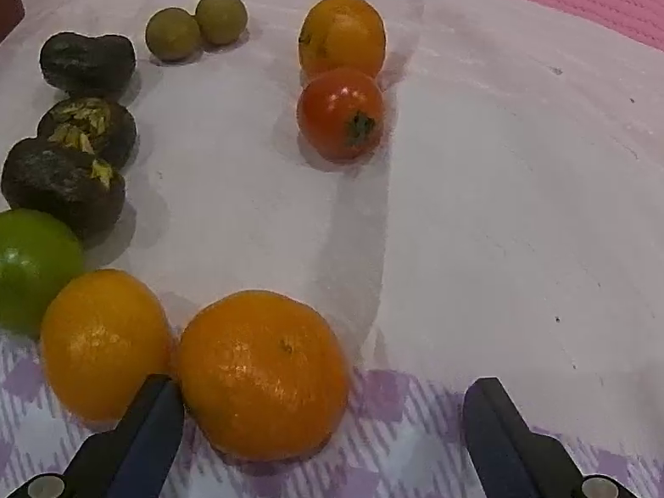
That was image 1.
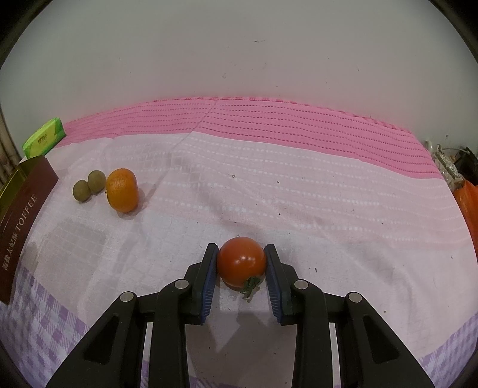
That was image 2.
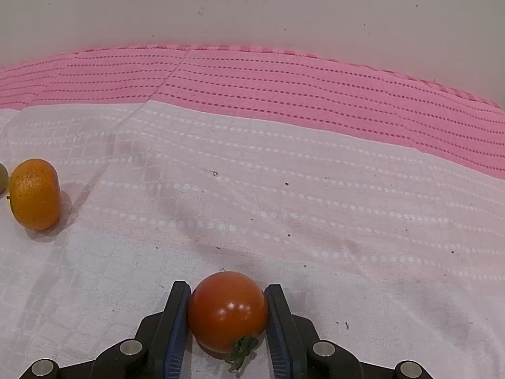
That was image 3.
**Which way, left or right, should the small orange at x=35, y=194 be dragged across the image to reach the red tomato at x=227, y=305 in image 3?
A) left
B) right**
B)

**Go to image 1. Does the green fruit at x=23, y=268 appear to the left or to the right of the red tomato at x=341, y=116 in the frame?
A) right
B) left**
B)

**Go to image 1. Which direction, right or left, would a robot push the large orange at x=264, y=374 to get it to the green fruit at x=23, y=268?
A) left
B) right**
A)

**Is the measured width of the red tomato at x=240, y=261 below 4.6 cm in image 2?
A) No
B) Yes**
B)

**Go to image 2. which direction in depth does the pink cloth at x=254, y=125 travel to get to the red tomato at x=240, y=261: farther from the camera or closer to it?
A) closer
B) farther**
A)

